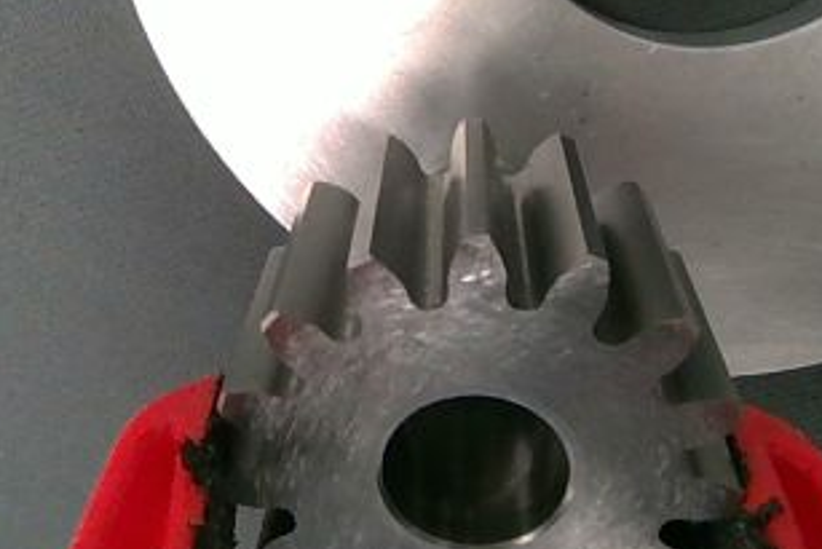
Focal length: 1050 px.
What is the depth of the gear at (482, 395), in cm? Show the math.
Physical size ≈ 3.8 cm
Opposite edges: (235, 465), (707, 332)
Apparent size = √((707 − 235)² + (465 − 332)²) = 490 px
Distance = focal length × physical size / apparent size = 1050 × 3.8 / 490 = 8.1 cm
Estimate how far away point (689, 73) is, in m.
0.12
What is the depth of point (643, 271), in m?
0.08
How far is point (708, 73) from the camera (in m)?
0.12
